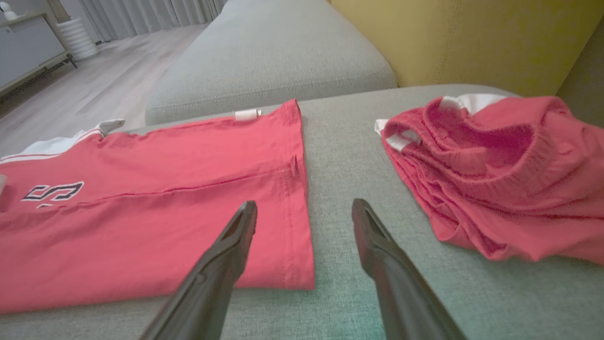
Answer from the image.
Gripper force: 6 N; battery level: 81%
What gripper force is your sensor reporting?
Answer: The gripper force reads 6 N.
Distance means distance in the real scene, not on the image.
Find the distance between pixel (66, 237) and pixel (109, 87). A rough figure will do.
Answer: 79 in
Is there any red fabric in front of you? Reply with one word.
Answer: Yes
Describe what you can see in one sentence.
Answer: Two dark gripper fingers point toward a grey upholstered surface with a flat red piece of clothing on the left and a crumpled red one on the right.
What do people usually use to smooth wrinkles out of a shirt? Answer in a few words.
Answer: A clothes iron
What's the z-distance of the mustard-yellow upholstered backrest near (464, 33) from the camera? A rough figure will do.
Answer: 16 in
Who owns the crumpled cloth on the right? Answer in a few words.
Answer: I can't tell from the photo.
